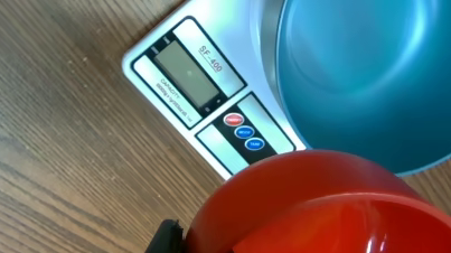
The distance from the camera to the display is 254 mm.
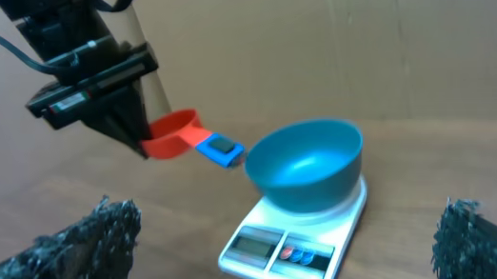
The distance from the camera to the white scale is 382 mm.
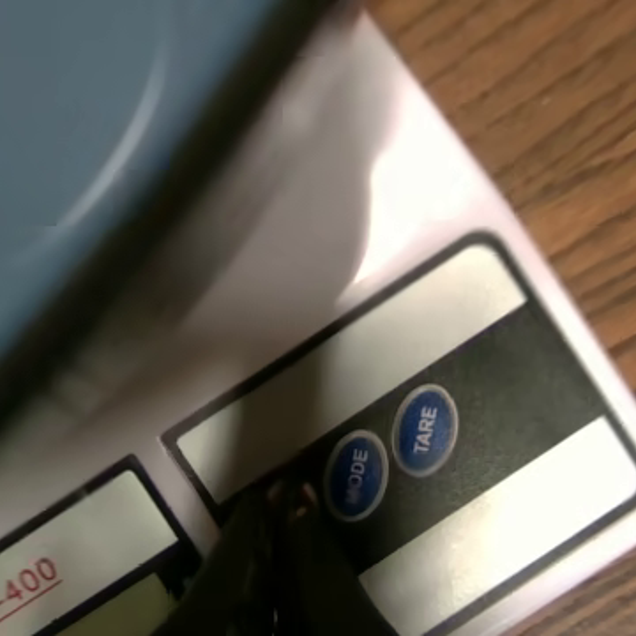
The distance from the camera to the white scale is 100 mm.
